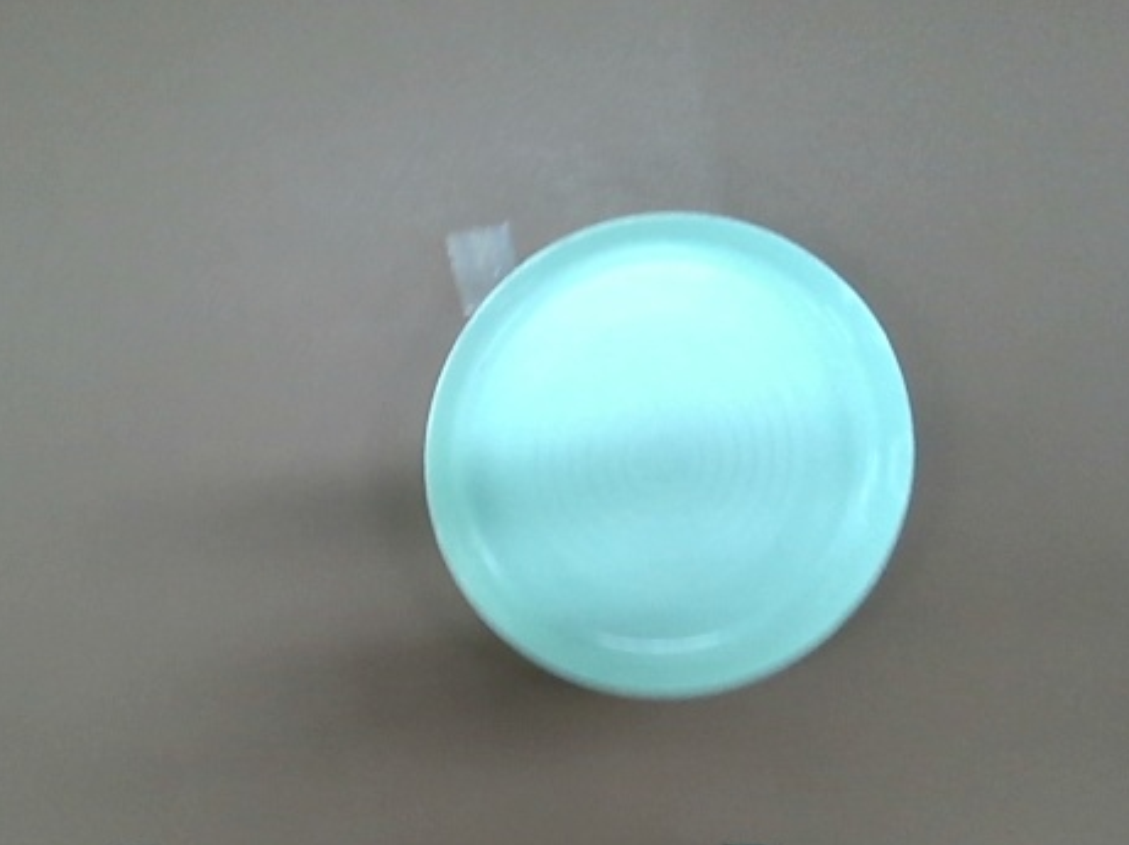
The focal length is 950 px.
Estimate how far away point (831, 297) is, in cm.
35.1
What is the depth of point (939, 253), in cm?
35.3
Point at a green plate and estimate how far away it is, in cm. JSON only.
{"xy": [672, 432], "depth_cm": 36.6}
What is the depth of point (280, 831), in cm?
40.9
